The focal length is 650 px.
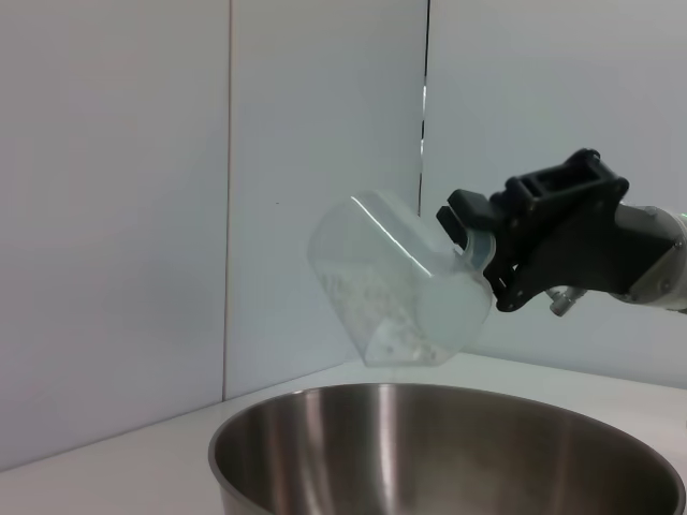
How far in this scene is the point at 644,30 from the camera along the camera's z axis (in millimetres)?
799

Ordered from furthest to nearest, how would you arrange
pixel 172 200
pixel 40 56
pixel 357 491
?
1. pixel 172 200
2. pixel 40 56
3. pixel 357 491

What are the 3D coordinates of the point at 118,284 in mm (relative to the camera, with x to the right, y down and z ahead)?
(-184, 21, 557)

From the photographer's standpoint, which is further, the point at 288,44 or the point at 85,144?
the point at 288,44

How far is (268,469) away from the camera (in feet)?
1.193

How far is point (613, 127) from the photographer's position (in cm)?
82.3

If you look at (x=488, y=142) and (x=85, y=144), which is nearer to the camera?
(x=85, y=144)

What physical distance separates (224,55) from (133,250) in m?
0.212

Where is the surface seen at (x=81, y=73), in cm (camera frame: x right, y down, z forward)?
(-19.8, -14.5, 51.2)

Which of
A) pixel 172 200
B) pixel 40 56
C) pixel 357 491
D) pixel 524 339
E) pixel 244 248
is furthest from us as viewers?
pixel 524 339

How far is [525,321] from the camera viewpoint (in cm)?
89.7

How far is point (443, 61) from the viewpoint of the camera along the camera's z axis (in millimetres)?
949

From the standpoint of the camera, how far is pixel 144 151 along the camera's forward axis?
1.857 feet

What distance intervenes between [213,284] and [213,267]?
0.056ft

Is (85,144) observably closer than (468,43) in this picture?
Yes

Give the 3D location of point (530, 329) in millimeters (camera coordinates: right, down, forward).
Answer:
(265, 95, 894)

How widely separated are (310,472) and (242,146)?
0.376m

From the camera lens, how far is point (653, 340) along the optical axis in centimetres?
80.9

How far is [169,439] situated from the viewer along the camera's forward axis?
56.2 centimetres

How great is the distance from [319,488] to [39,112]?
338 mm

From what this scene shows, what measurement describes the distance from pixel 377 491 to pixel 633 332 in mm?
548

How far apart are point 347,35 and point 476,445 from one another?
0.554 meters

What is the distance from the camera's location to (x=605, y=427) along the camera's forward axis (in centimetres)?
36.0
